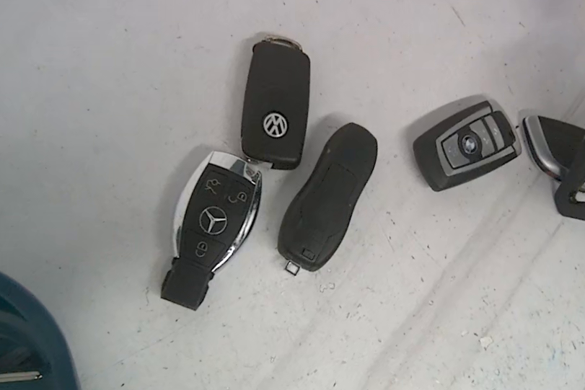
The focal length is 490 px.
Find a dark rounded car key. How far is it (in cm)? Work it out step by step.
Location: (465, 145)
Opposite edges: (449, 117), (479, 176)
Size in the image = √((479 - 449)² + (176 - 117)²) = 66 px
True size ≈ 3.7 cm
Distance from the camera = focal length × true size / size in the image = 490 × 3.7 / 66 = 27.5 cm
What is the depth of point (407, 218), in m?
0.285
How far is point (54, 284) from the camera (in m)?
0.216
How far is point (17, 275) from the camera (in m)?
0.211
